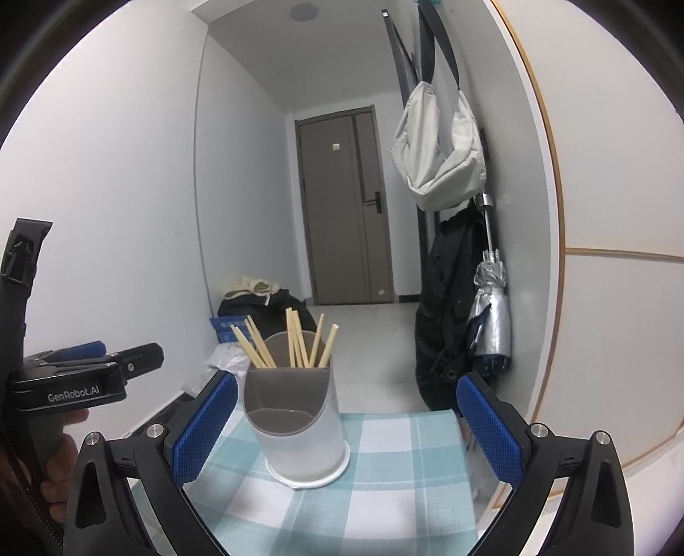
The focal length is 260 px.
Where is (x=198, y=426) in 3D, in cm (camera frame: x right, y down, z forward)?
(-5.0, 4.3, 6.9)

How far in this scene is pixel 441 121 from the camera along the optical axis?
470mm

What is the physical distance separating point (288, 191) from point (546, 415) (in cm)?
259.0

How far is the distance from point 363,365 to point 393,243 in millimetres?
1401

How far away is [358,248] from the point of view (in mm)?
2551

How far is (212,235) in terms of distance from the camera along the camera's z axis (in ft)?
4.533

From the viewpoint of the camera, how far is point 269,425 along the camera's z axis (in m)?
0.255

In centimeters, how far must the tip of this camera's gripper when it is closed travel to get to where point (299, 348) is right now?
20.5

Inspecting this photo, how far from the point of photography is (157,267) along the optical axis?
97.8cm

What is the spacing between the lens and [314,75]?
6.917 ft

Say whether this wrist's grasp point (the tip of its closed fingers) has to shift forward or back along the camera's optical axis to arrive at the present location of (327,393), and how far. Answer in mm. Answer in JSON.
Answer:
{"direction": "forward", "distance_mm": 134}

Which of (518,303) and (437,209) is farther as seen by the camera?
(437,209)

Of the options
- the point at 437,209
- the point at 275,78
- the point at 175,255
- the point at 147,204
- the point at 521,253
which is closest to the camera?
the point at 521,253

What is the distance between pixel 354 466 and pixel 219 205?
1595 mm

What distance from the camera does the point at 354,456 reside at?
1.043 ft

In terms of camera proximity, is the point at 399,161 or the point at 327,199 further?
the point at 327,199

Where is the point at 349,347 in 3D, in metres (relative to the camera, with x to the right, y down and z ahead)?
(0.004, 0.326, 1.687)

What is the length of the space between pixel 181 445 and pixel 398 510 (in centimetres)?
27.2

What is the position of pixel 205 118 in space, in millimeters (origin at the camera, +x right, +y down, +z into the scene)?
(-889, -1105, 1182)

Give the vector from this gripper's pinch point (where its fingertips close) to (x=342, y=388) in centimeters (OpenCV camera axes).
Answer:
(-3.3, 40.7, 109.1)

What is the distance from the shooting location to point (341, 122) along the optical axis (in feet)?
7.314

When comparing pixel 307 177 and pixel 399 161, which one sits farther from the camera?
pixel 307 177

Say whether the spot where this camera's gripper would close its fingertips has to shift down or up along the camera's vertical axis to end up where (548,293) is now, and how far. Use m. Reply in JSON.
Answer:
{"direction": "up", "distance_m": 0.041}

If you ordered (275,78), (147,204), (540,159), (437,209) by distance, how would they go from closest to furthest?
(540,159) → (437,209) → (147,204) → (275,78)

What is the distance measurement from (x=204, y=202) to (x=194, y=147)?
13.75 inches

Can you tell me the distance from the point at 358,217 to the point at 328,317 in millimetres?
991

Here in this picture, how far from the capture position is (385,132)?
7.122ft
